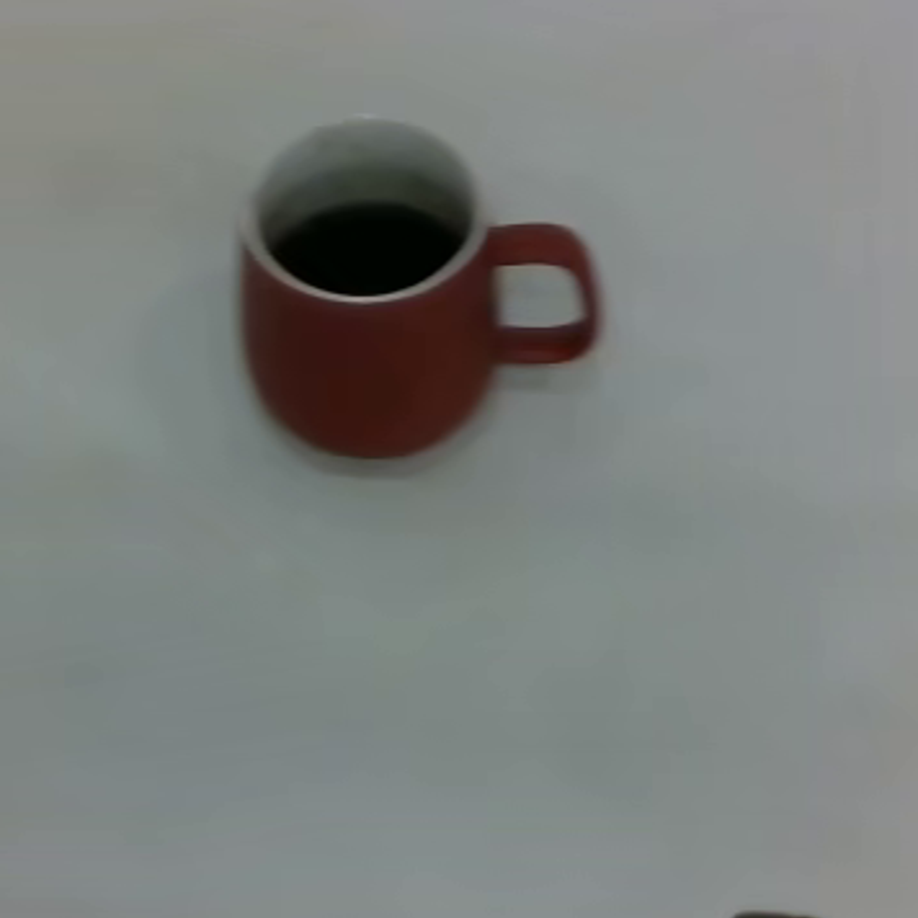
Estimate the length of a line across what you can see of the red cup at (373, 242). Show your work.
Actual span ≈ 10.7 cm
Edges: (308, 135), (474, 408)
Span in pixels = √((474 − 308)² + (408 − 135)²) = 320 px
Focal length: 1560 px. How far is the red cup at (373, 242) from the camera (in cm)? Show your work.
Depth = focal length × actual span ÷ span in pixels = 1560 × 10.7 ÷ 320 = 52.2 cm
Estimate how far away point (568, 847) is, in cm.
48.8
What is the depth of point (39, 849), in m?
0.494
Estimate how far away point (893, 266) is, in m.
0.598
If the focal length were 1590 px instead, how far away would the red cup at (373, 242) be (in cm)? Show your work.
Depth = focal length × actual span ÷ span in pixels = 1590 × 10.7 ÷ 320 = 53.2 cm
